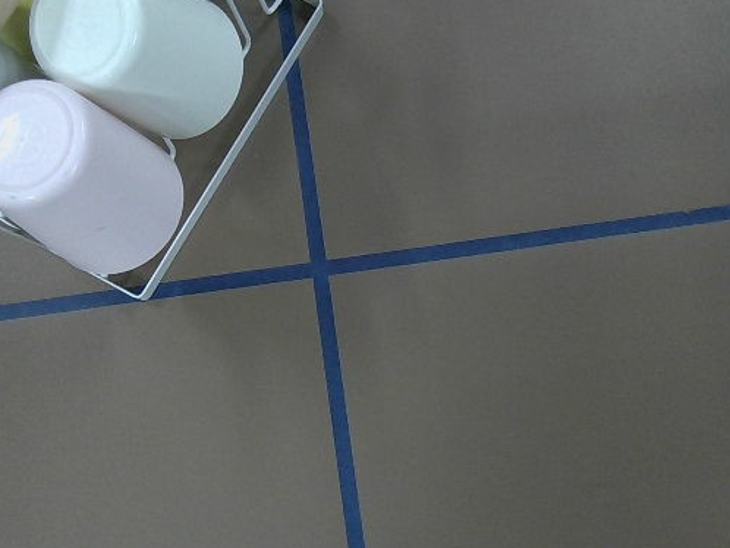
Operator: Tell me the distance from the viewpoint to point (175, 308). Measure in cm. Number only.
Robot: 42.2
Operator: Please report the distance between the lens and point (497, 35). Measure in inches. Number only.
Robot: 17.8
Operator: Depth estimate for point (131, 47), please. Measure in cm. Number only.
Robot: 28.3
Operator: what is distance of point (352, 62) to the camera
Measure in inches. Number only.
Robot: 17.6
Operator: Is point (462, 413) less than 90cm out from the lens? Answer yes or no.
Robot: yes
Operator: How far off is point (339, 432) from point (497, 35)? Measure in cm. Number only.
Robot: 27.5
